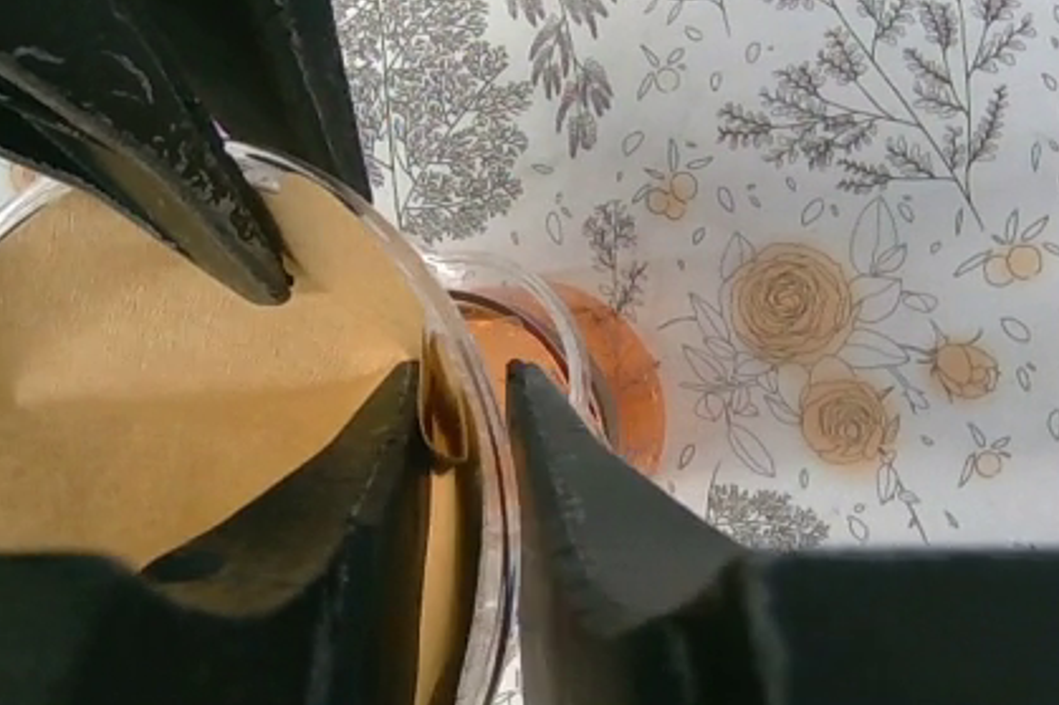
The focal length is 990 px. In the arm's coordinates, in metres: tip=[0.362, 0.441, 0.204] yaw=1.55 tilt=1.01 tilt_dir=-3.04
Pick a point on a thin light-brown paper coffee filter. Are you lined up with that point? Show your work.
Thin light-brown paper coffee filter: pixel (92, 403)
Spot straight below the gripper: (463, 392)
Offset right in the picture ≈ -0.052 m
Offset up in the picture ≈ -0.001 m
Picture right, in the arm's axes = (cos(yaw), sin(yaw)) = (cos(1.55), sin(1.55)) = (0.021, 1.000)
Picture up, in the arm's axes = (-sin(yaw), cos(yaw)) = (-1.000, 0.021)
Move = offset right × picture right + offset up × picture up = -0.052 × (0.021, 1.000) + (-0.001) × (-1.000, 0.021) = (0.000, -0.052) m
Target = tip + move = (0.362, 0.441) + (0.000, -0.052) = (0.362, 0.389) m
Distance to move = √(0.000² + (-0.052)²) = 0.052 m
Lined up (within 0.02 m)? 0.052 ≥ 0.02, so no
